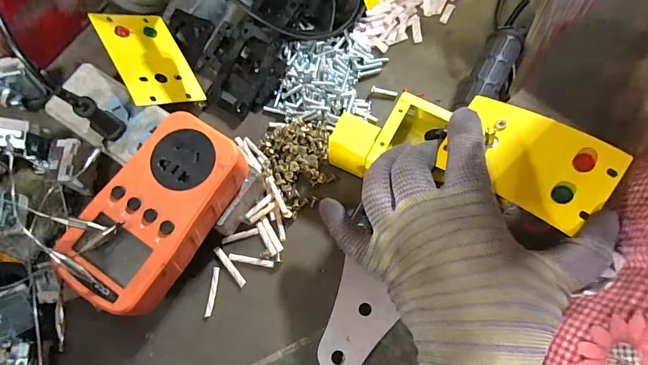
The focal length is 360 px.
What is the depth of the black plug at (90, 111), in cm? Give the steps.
Opposite edges: (58, 87), (115, 141)
Actual span ≈ 5.5 cm
Apparent span = sqrt((115 - 58)^2 + (141 - 87)^2) = 79 px
Distance from the camera = focal length * actual span / apparent span = 360 * 5.5 / 79 = 25.1 cm
